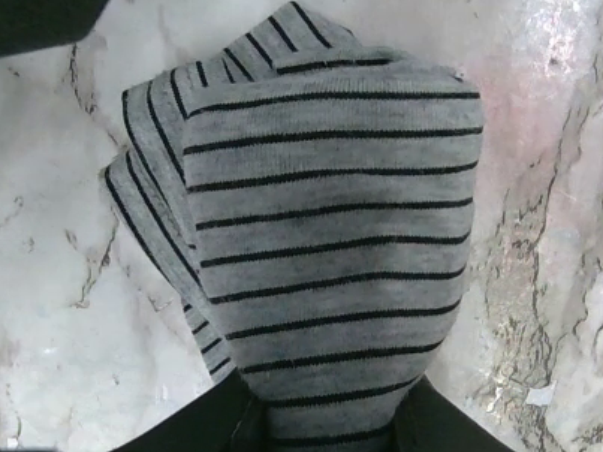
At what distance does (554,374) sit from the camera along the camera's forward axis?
146 mm

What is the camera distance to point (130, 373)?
0.527ft

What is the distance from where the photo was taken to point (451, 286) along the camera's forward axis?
9.8 centimetres

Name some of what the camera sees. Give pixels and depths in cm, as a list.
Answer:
- underwear (329,201): 9.2 cm

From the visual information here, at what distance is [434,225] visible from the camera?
9.4cm

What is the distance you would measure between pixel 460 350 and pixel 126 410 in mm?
93

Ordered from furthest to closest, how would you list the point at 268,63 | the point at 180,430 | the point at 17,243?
the point at 17,243 → the point at 268,63 → the point at 180,430

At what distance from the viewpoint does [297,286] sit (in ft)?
0.308

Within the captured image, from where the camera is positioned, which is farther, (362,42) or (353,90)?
(362,42)

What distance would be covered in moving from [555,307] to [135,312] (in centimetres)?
10.9

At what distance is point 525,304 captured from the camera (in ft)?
0.472

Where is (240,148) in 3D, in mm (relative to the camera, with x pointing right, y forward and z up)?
(-9, 94, 12)

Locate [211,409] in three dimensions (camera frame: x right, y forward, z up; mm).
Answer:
(-14, 93, -29)

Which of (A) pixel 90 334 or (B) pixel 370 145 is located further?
(A) pixel 90 334

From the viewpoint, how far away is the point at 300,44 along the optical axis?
0.134 metres

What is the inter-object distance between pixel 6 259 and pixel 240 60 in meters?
0.081

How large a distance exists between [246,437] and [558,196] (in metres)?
0.099

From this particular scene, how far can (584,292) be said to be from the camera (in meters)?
0.142
